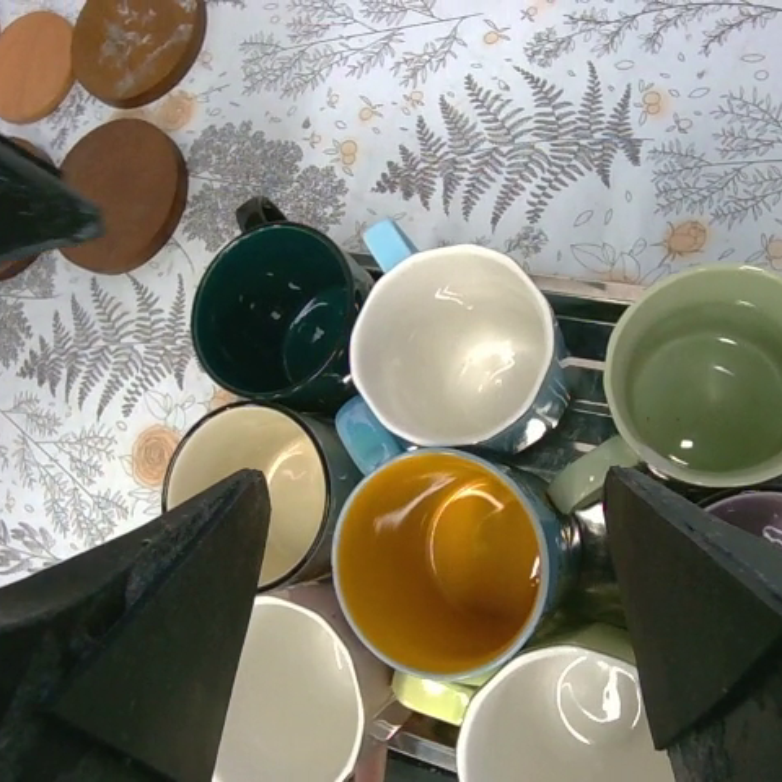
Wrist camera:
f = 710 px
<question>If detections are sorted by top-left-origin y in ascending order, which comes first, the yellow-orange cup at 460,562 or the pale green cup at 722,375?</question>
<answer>the pale green cup</answer>
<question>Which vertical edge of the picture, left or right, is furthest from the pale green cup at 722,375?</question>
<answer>left</answer>
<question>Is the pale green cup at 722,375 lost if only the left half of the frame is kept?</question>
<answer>yes</answer>
